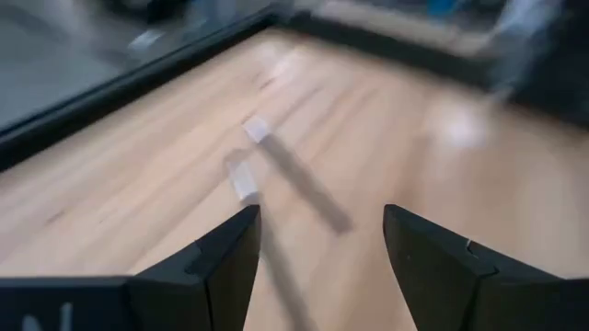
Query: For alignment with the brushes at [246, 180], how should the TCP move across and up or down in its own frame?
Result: 4.8 cm left / 2.7 cm down
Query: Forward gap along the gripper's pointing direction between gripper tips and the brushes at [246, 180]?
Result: ~10.5 cm
